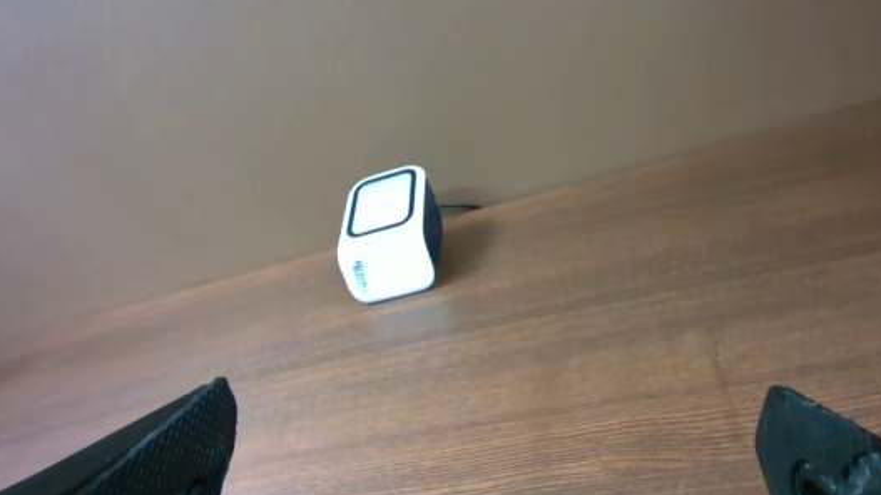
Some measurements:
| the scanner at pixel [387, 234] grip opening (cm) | 10 |
